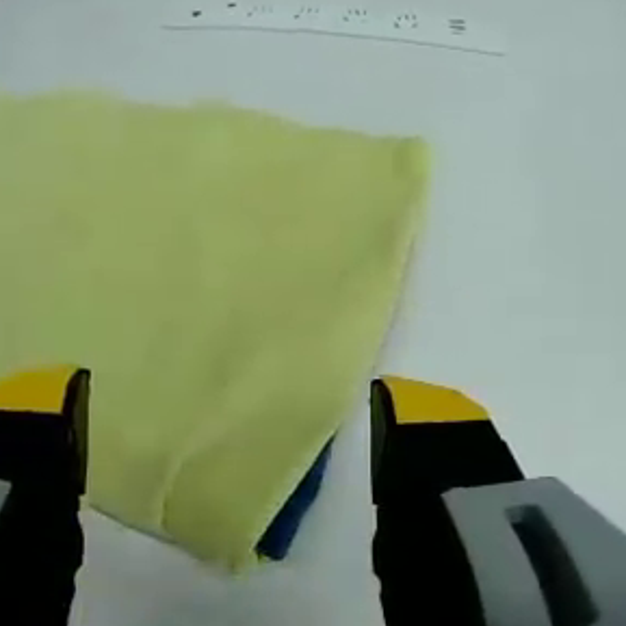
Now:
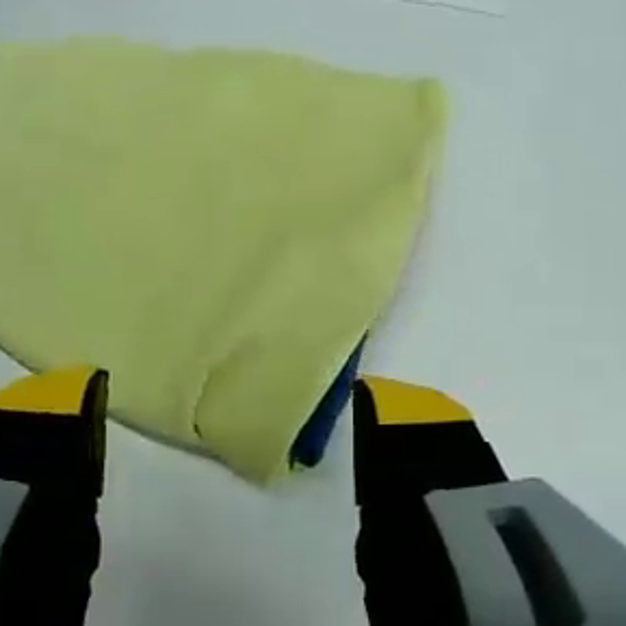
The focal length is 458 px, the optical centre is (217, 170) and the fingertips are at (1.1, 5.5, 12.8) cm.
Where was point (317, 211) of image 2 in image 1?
[292, 290]
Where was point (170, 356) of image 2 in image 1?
[143, 437]
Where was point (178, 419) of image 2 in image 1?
[147, 510]
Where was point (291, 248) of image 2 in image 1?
[268, 324]
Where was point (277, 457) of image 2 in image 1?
[247, 547]
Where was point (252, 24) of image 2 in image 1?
[231, 74]
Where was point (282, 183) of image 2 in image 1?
[258, 258]
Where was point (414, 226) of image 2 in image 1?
[394, 300]
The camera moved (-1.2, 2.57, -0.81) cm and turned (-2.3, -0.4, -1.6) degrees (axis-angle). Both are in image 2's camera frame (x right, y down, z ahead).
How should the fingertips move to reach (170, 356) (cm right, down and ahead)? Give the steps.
Match in image 1: (143, 437)
Lens distortion: too large to triangulate
Depth ≈ 15.5 cm
Right of the camera ≈ -1.7 cm
Down from the camera ≈ 6.7 cm
Offset = (right, down, depth) - fingertips = (-1.7, 6.7, 15.5) - (1.1, 5.5, 12.8) = (-2.8, 1.2, 2.7) cm
Is that point where the fingertips would close? no
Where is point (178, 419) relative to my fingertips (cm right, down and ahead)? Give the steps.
Match in image 1: (147, 510)
Lens distortion: too large to triangulate
Depth ≈ 13.7 cm
Right of the camera ≈ -1.3 cm
Down from the camera ≈ 8.3 cm
Offset = (right, down, depth) - fingertips = (-1.3, 8.3, 13.7) - (1.1, 5.5, 12.8) = (-2.4, 2.8, 0.9) cm
Is that point where the fingertips would close? no
